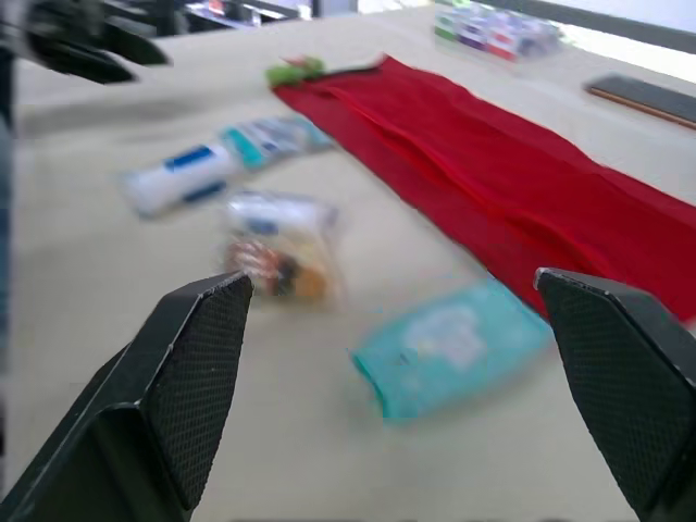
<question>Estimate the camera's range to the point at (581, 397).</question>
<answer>0.083m</answer>
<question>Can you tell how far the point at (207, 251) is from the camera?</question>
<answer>0.300m</answer>
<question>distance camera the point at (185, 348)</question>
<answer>0.067m</answer>
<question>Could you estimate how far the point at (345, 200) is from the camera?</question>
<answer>0.344m</answer>
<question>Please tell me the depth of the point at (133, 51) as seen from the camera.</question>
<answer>0.439m</answer>
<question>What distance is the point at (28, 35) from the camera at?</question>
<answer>0.392m</answer>
